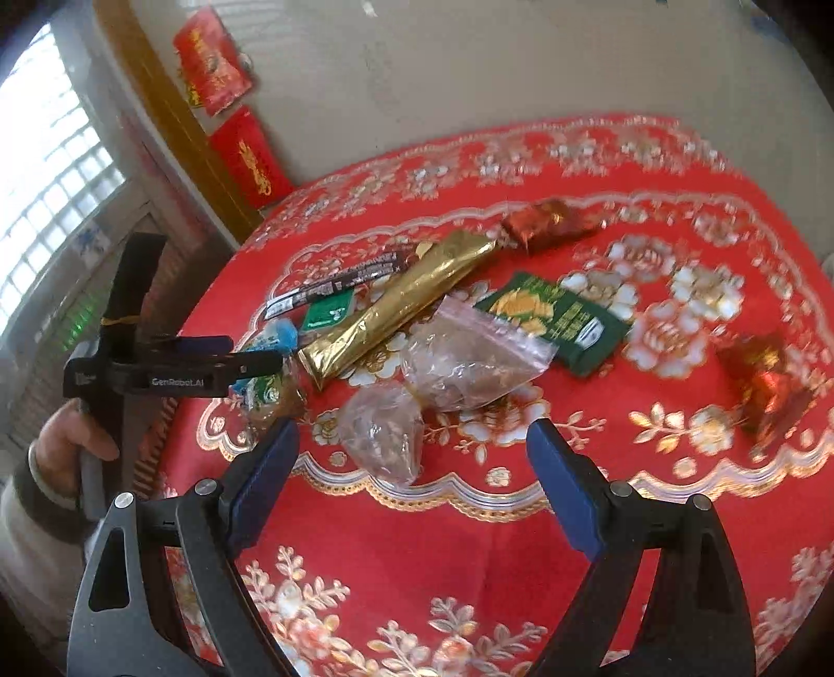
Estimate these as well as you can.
Does the gold packet at (462, 250) have a width smaller than 5.5cm? Write 1 for yes and 0 for no.
Answer:
1
To place the gold packet at (462, 250) at the red flowered cloth at (456, 572), would a person move it down or up in the picture?
Answer:
down
To get the red flowered cloth at (456, 572) over to the gold packet at (462, 250), would it have to move closer to the camera or farther from the camera?
Answer:
farther
